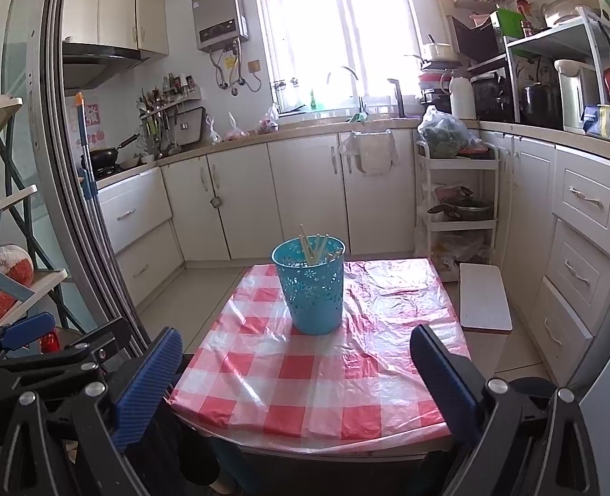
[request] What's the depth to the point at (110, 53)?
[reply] 102cm
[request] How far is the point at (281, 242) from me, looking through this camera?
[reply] 161cm
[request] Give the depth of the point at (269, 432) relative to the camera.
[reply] 33cm
